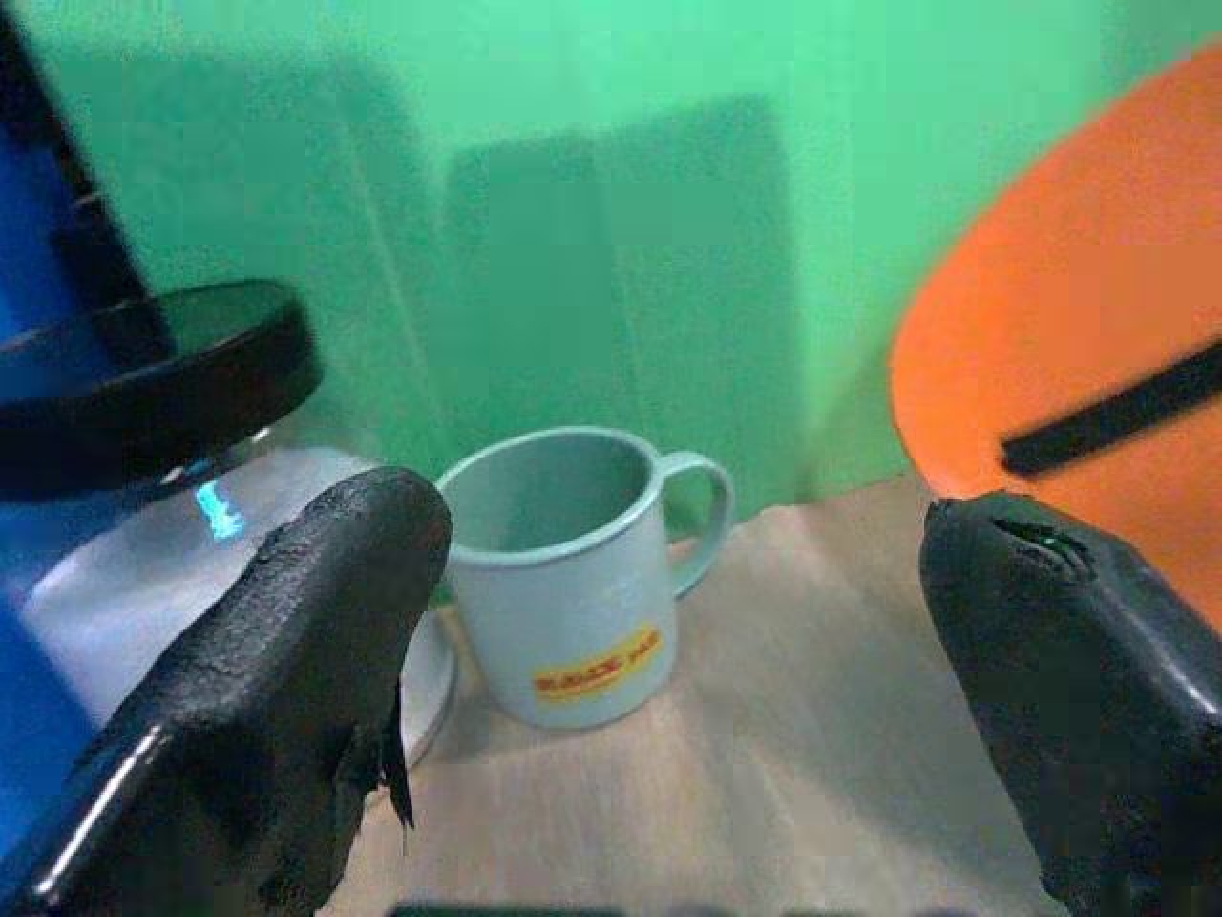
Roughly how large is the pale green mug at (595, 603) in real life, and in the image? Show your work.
Real span ~ 10.9 cm
Edges: (581, 427), (605, 724)
Span in the image = sqrt((605 - 581)**2 + (724 - 427)**2) = 298 px
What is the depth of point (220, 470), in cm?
20.2
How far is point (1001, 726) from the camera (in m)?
0.08
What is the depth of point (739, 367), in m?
0.34
